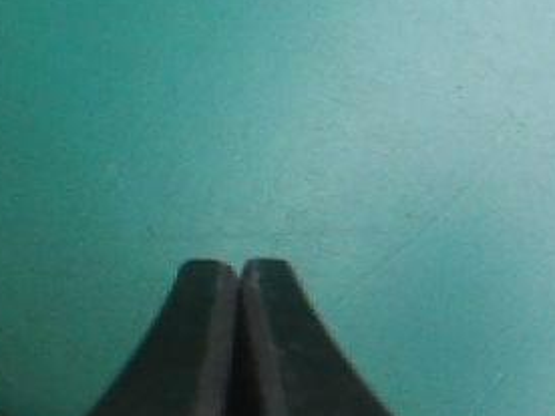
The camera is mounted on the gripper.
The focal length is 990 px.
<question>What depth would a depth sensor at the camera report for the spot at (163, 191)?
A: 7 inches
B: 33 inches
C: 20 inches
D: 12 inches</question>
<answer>D</answer>
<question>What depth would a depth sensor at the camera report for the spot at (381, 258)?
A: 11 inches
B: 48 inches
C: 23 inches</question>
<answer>A</answer>
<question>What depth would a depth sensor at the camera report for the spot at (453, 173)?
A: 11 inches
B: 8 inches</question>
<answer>A</answer>
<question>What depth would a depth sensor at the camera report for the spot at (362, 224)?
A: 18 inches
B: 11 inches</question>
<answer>B</answer>
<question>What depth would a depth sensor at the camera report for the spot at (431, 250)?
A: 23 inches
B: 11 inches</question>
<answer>B</answer>
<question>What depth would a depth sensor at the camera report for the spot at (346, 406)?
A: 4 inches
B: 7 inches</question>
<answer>A</answer>
